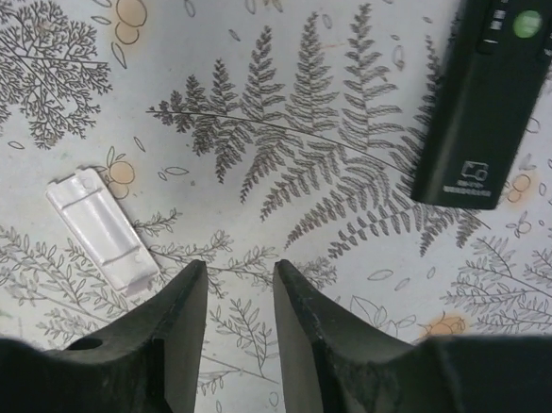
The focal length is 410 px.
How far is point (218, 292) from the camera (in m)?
0.193
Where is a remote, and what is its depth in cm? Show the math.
Location: (513, 17)
Edges: (443, 78), (534, 104)
Size in pixels = sqrt((534 - 443)^2 + (104 - 78)^2) = 95 px
True size: about 3.6 cm
Depth = focal length * true size / size in pixels = 410 * 3.6 / 95 = 15.5 cm
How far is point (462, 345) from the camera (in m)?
0.033
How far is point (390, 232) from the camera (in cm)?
18.9
